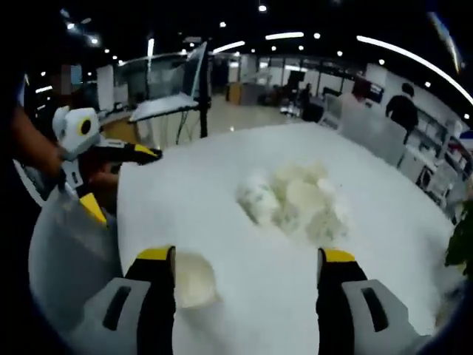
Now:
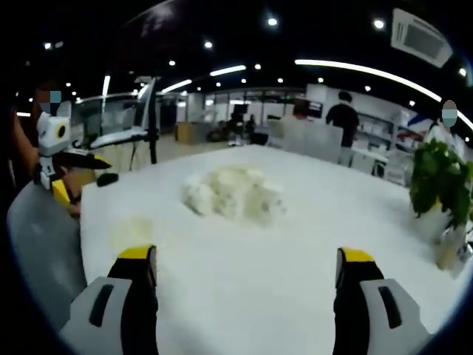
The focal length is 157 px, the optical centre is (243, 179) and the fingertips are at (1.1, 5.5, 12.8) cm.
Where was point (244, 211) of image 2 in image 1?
[306, 227]
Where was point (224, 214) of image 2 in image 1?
[284, 226]
